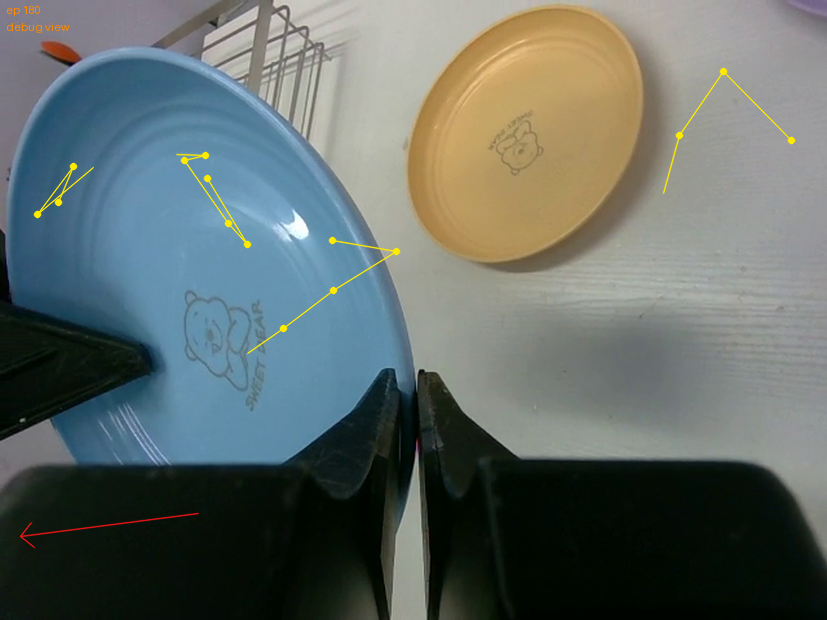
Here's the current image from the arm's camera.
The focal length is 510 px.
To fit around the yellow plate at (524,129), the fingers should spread 19.4 cm.
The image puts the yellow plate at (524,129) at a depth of 40.1 cm.
